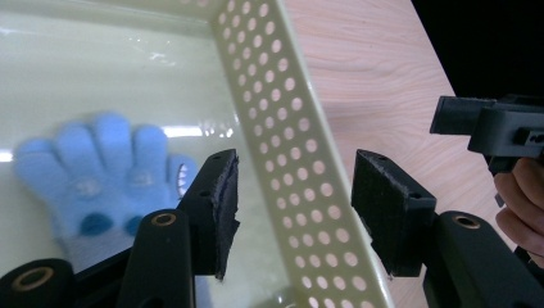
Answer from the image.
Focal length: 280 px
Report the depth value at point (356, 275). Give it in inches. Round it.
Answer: Approximately 7 inches.
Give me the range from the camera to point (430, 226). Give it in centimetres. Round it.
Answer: I'd estimate 7 centimetres.
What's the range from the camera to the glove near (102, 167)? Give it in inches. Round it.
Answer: It's 6 inches away.
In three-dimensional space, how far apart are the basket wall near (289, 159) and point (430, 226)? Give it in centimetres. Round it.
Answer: It's about 13 centimetres.
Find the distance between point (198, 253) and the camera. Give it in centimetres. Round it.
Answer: Its depth is about 7 centimetres.
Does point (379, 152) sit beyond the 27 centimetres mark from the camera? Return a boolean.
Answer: True
